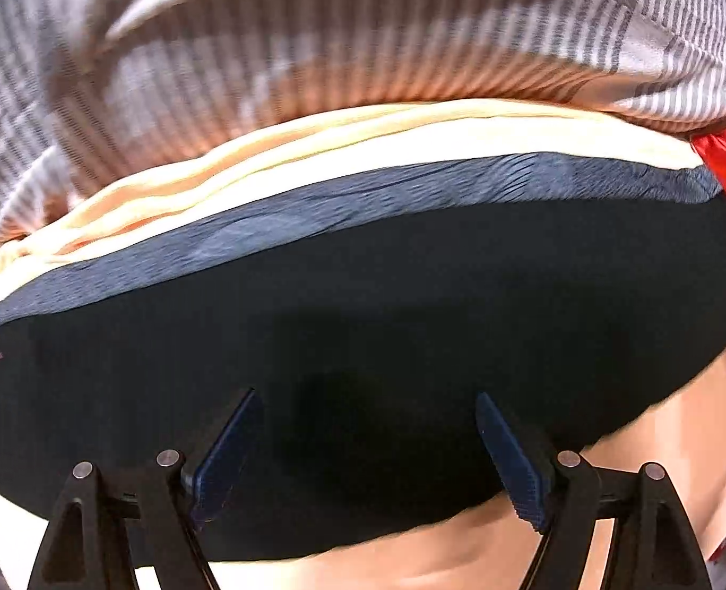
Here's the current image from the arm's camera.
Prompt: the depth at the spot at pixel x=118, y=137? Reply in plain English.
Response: Maybe 13.2 cm.

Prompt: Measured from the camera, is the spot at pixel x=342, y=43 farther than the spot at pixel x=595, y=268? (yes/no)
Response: no

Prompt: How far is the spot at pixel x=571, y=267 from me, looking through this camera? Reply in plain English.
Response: The spot at pixel x=571, y=267 sits about 16.4 cm away.

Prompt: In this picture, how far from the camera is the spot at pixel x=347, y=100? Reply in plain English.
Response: Its depth is about 15.5 cm.

